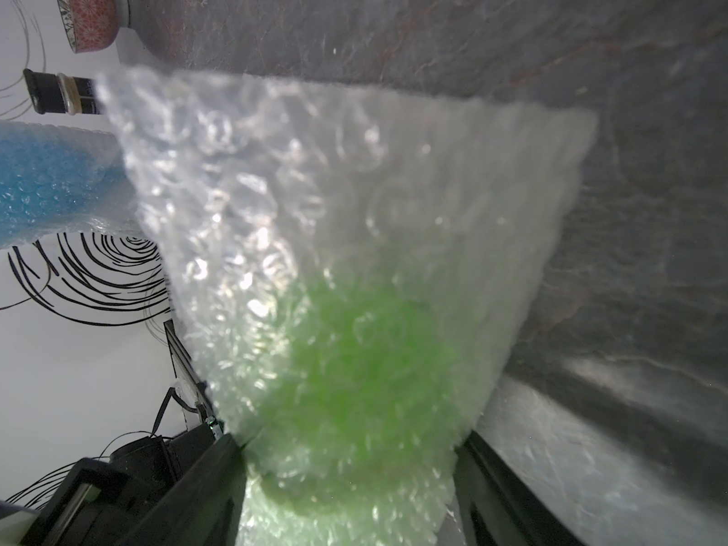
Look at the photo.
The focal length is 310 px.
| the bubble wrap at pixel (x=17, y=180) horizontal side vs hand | left |
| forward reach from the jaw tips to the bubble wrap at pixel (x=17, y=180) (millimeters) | 173 |
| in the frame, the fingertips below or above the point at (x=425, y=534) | above |
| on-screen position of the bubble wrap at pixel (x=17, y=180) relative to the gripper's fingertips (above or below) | above |
